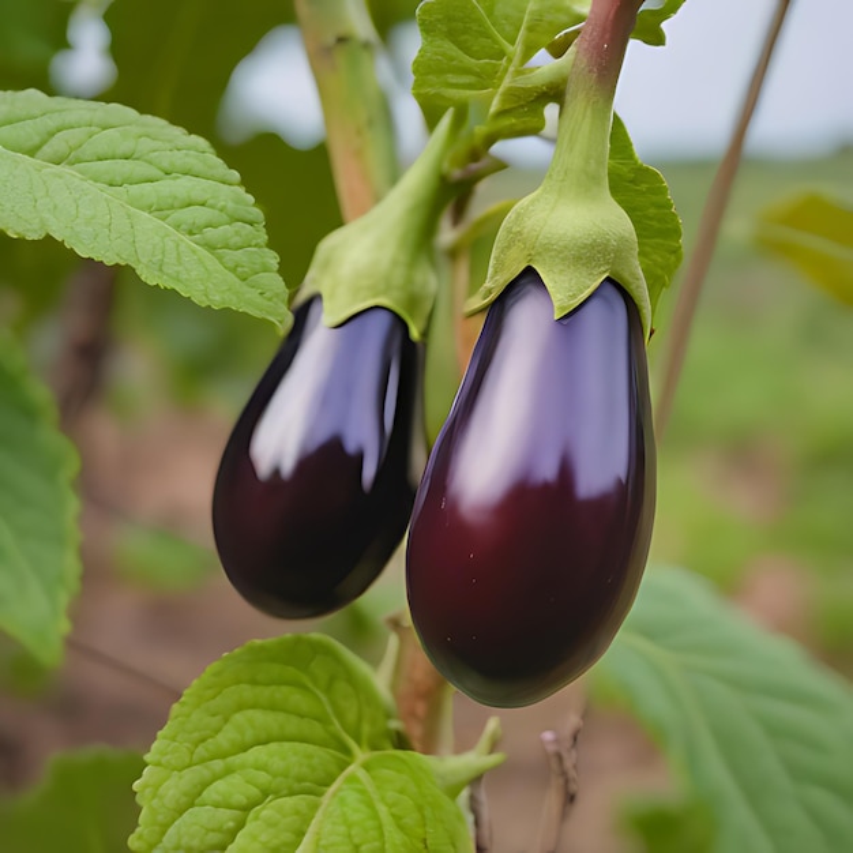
The veined leaf at [293, 763] is further than the green calyx at [572, 214] by how much? Reply in plain English.
Seen from the camera, the veined leaf at [293, 763] lies further off than the green calyx at [572, 214] by about 3.5 in.
What's the distance from my viewpoint to the eggplant at [537, 496]? Reply in plain English.
The eggplant at [537, 496] appears at a camera distance of 18.5 in.
what depth is the green leaf at [646, 211] at
Reply in plain English.
In this image, the depth of the green leaf at [646, 211] is roughly 21.2 in.
How far away from the viewer does the spot at [119, 2] sit? Reply in plain English.
From the viewpoint of this photo, the spot at [119, 2] is 33.0 in away.
How far away does the spot at [233, 211] sit from the point where this was shot? Reply in plain English.
The z-distance from the camera to the spot at [233, 211] is 20.0 in.
